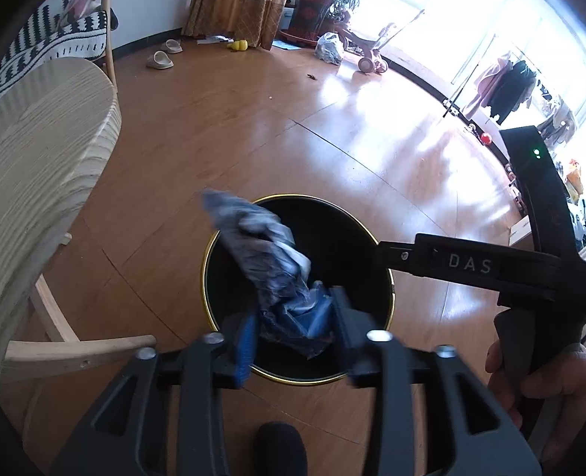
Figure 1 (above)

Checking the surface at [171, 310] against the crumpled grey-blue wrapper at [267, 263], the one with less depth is the crumpled grey-blue wrapper at [267, 263].
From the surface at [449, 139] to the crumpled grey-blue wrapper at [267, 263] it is 193 centimeters.
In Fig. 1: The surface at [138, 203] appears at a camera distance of 51 centimeters.
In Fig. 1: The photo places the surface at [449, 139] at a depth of 136 centimeters.
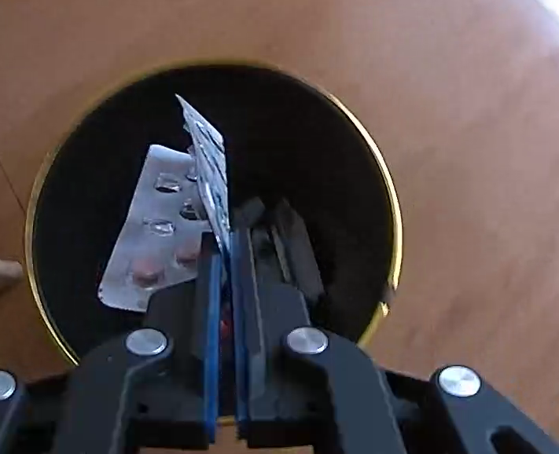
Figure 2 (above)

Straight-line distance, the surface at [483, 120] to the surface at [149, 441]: 61 centimeters.
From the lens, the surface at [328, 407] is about 7 centimeters away.
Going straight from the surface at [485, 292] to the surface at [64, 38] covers 67 centimeters.
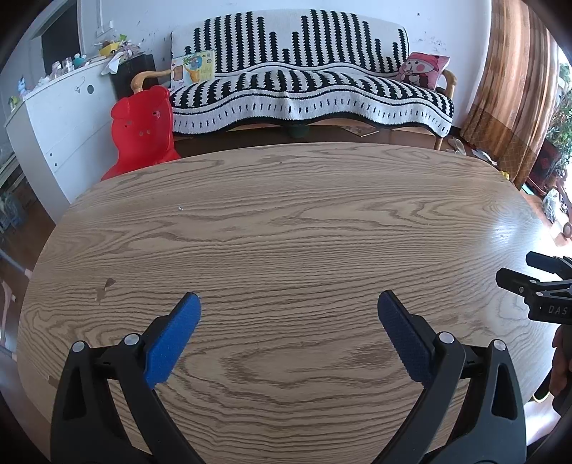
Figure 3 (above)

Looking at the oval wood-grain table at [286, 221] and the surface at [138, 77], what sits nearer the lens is the oval wood-grain table at [286, 221].
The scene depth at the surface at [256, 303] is 20 centimeters.
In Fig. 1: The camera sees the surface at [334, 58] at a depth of 139 centimeters.
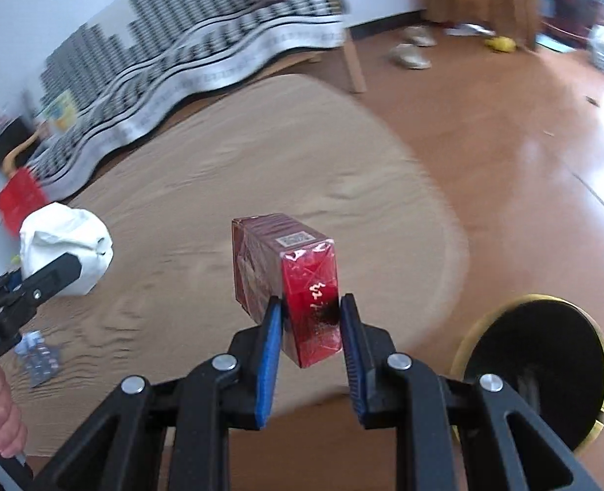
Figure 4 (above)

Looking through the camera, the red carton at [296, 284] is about 12 centimeters away.
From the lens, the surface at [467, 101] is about 94 centimeters away.
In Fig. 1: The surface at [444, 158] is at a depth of 112 centimeters.
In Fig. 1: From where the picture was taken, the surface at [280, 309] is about 10 centimeters away.
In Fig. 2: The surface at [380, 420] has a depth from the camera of 7 centimeters.
